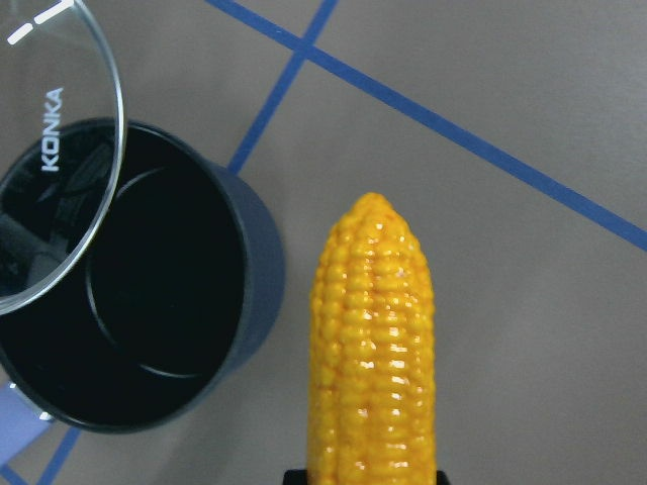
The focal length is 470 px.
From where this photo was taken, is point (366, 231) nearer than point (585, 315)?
Yes

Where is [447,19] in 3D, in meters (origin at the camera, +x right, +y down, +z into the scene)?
(0.082, -0.147, 0.310)

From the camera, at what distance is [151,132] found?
0.25 m

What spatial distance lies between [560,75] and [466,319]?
6.54 inches

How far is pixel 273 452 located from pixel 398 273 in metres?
0.25

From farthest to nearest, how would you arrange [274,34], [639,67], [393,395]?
[274,34], [639,67], [393,395]

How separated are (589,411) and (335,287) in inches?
9.38

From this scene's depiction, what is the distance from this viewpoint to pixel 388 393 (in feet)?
0.40

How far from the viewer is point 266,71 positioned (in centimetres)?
33.6

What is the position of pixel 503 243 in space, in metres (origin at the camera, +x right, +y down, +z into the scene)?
(0.115, 0.001, 0.298)

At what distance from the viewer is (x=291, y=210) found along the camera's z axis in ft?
1.08

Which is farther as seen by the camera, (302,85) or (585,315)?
(302,85)

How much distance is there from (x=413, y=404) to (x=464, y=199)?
0.21 meters

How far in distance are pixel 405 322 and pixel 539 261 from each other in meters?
0.20

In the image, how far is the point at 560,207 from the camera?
0.29m

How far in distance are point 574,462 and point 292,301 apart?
0.20 metres

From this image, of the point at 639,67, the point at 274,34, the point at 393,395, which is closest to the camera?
the point at 393,395

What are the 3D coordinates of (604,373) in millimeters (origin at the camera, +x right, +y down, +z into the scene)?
(171, 81, 284)

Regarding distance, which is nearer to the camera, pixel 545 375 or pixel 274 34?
pixel 545 375

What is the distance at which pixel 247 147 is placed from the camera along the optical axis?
33.7cm

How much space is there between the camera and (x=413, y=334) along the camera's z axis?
12.8 cm

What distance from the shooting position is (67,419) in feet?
0.84

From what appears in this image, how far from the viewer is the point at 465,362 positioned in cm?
30.1
